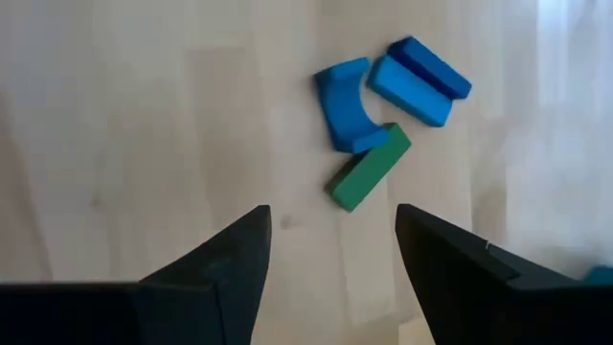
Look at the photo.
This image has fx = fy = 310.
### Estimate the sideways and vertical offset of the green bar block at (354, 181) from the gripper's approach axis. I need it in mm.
Right: 26 millimeters, down: 32 millimeters.

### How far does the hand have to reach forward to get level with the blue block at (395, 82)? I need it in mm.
148 millimeters.

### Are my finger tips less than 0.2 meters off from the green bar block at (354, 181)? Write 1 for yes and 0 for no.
1

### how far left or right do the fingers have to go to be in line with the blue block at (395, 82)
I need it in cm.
Right: 5.7 centimeters.

